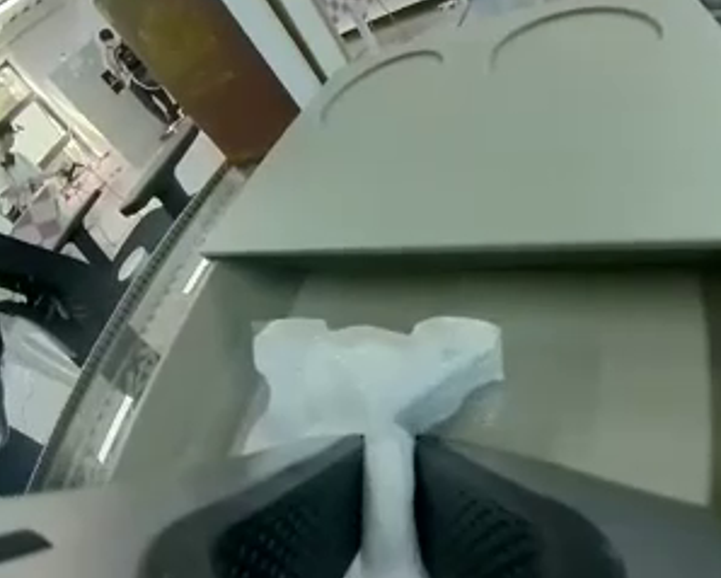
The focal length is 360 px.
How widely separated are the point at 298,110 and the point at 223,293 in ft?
0.556

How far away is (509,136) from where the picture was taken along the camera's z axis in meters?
0.114

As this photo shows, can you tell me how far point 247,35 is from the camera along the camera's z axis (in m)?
0.223

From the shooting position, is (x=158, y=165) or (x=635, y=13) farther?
(x=158, y=165)

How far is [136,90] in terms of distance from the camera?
435.3 centimetres

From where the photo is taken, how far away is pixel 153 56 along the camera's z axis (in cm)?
28.5

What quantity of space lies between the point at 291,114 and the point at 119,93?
5.815m

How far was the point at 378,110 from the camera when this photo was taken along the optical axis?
175 millimetres

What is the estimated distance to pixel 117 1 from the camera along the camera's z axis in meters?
0.234

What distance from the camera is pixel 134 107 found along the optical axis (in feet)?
14.691

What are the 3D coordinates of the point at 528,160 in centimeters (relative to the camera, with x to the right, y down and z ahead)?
(5.3, -4.0, 10.3)

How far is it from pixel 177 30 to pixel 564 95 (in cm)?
29.6

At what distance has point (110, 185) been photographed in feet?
14.795

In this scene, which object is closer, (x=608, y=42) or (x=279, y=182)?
(x=608, y=42)

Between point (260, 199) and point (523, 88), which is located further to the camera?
point (260, 199)

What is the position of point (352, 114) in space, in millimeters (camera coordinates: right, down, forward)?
(-6, -95, 187)

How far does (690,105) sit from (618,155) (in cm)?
3.4

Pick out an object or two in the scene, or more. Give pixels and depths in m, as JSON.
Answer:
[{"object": "flat lid", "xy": [569, 143], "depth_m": 0.097}]
